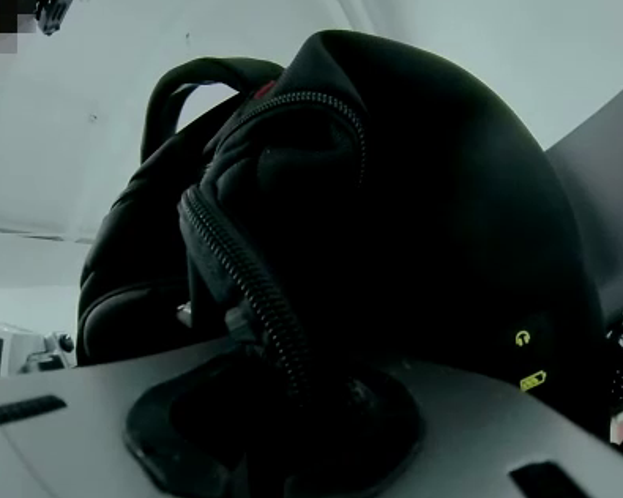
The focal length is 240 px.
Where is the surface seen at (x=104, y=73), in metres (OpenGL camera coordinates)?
(-1.761, 1.483, -1.267)

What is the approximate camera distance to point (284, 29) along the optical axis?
1.681 m

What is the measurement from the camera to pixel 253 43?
1708mm

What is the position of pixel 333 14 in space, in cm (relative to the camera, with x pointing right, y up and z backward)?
(20.7, 167.8, -125.7)

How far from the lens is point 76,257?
296.6 cm

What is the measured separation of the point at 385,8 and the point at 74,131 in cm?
319.8

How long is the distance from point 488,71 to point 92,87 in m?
3.104

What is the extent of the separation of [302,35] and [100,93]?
2.043 metres

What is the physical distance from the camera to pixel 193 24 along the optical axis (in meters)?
1.299

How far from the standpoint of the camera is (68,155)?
1.734m

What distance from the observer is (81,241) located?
3.159 m

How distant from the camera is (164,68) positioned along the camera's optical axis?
1545 millimetres

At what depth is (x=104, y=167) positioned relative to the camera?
7.144 ft

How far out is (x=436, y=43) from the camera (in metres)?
1.276

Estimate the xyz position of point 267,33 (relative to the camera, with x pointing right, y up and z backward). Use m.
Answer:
(-0.369, 1.990, -1.667)

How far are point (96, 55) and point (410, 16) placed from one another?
2.528 metres

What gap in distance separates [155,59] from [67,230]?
10.988ft
